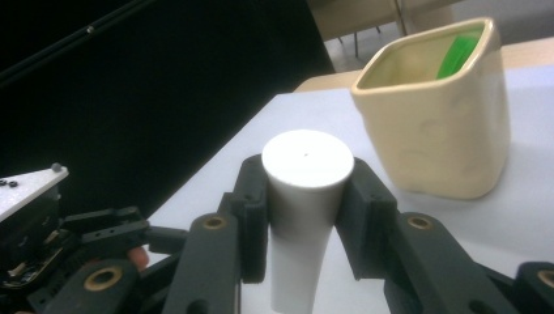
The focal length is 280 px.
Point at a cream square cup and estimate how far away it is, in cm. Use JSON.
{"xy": [438, 123], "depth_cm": 18.1}
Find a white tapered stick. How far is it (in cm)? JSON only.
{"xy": [303, 216], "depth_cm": 8.9}
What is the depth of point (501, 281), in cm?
6.3
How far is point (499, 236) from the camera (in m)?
0.193
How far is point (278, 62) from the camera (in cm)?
147.8
